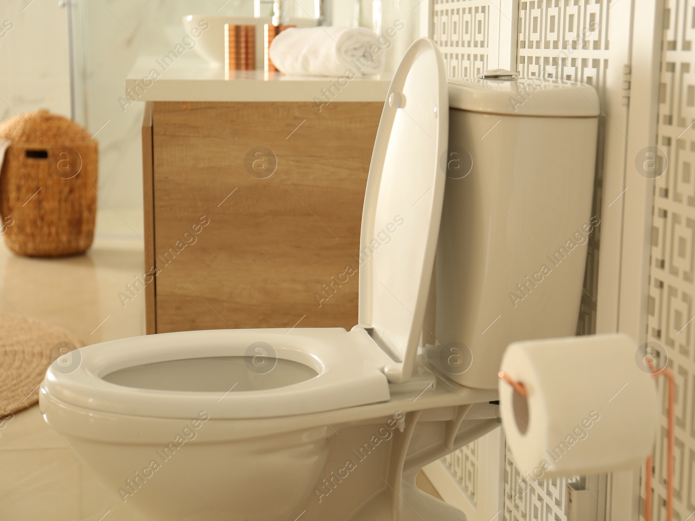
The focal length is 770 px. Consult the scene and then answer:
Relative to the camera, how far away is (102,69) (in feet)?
11.2

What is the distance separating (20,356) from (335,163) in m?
1.03

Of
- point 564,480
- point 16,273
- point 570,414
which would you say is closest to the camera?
point 570,414

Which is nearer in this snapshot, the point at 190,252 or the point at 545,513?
the point at 545,513

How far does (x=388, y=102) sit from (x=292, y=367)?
41cm

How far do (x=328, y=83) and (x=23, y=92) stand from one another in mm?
2429

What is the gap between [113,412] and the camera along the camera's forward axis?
35.5 inches

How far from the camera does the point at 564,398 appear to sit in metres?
0.59

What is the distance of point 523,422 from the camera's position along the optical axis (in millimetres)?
640

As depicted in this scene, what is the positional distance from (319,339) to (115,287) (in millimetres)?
1685

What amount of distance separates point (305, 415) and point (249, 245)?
2.65 ft

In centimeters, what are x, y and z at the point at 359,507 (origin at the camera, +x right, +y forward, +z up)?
(2, 108, -35)

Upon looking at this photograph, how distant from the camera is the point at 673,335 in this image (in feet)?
2.65

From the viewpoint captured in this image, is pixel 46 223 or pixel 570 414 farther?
pixel 46 223

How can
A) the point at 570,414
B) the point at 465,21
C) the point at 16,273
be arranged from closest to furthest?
1. the point at 570,414
2. the point at 465,21
3. the point at 16,273

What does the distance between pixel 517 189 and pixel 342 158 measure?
0.78m

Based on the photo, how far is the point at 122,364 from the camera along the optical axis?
1073 millimetres

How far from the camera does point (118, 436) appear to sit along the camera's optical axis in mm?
901

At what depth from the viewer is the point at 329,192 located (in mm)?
1666

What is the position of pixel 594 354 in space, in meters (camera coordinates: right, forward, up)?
(0.20, 0.61, -0.07)

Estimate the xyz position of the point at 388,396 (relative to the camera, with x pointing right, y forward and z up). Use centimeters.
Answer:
(5, 96, -17)

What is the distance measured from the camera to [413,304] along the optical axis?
97 cm

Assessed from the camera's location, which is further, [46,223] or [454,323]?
[46,223]
